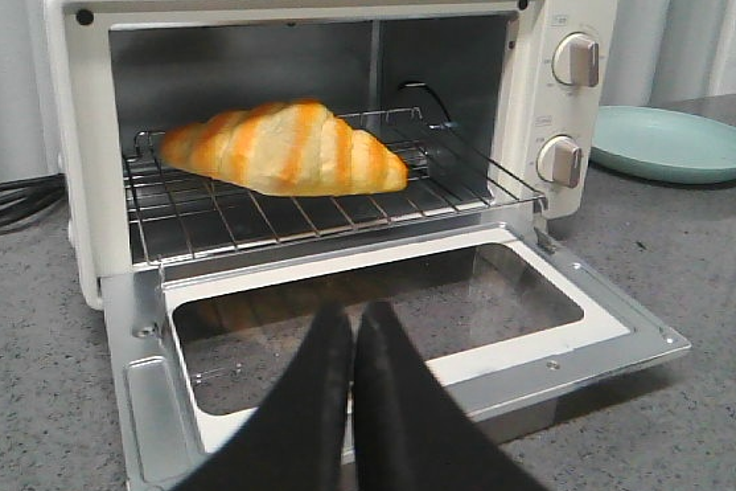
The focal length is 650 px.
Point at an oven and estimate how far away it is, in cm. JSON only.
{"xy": [465, 60], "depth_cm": 49.3}
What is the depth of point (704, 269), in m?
0.488
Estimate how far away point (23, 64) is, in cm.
58.8
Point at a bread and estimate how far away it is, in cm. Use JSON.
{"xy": [295, 148], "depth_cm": 37.2}
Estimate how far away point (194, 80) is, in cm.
53.6
